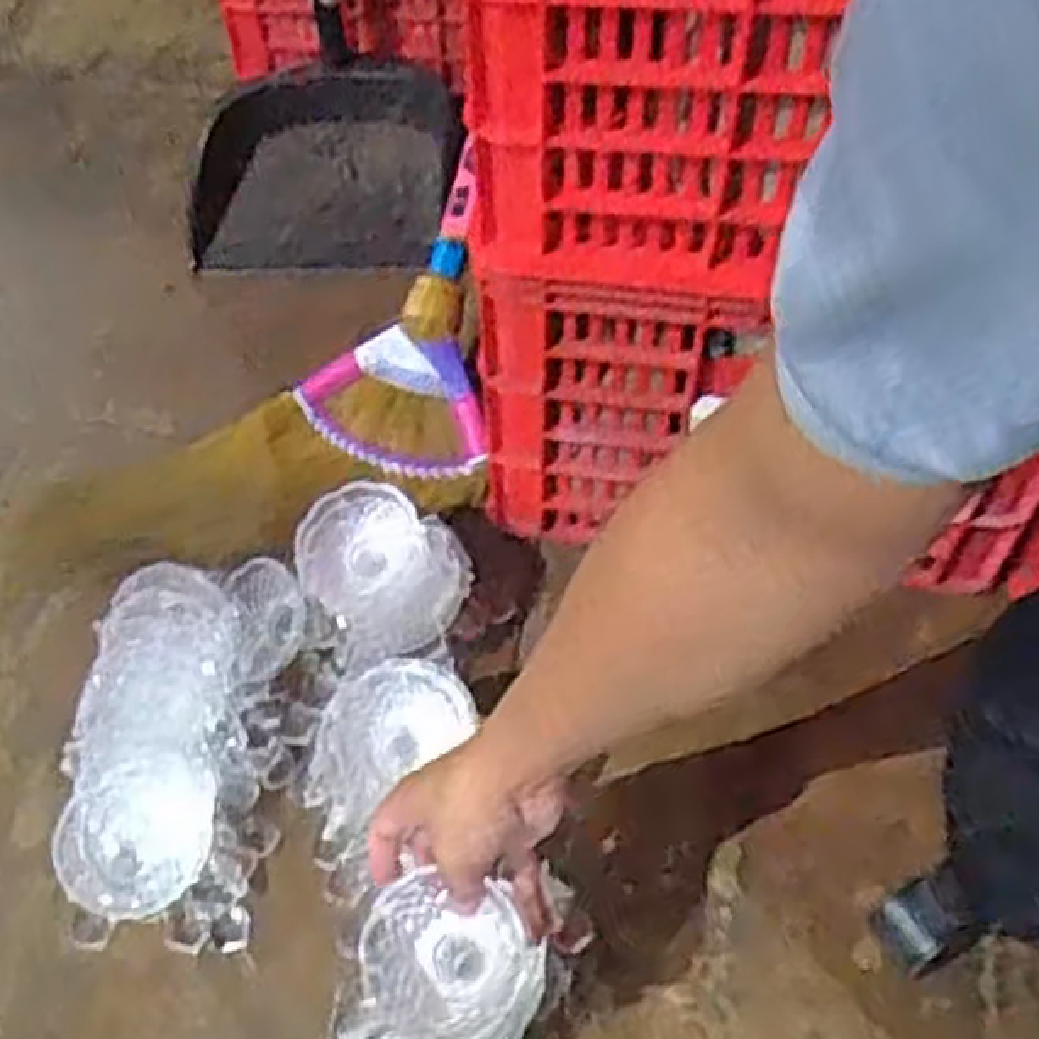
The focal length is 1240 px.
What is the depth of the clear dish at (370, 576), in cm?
95.4
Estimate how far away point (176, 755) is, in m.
0.879
